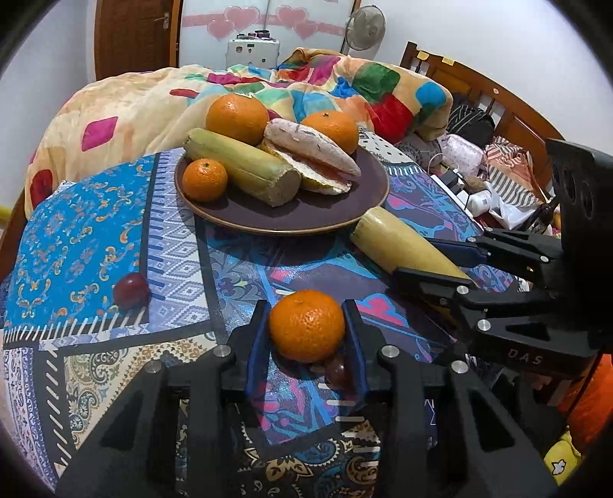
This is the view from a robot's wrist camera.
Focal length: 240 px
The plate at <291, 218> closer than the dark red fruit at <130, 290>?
no
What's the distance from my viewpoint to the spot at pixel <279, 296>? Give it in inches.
5.4
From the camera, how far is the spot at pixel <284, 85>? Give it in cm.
55.8
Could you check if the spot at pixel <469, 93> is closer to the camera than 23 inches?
no
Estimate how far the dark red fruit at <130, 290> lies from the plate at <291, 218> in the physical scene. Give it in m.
0.120
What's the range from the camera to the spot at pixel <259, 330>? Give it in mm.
93
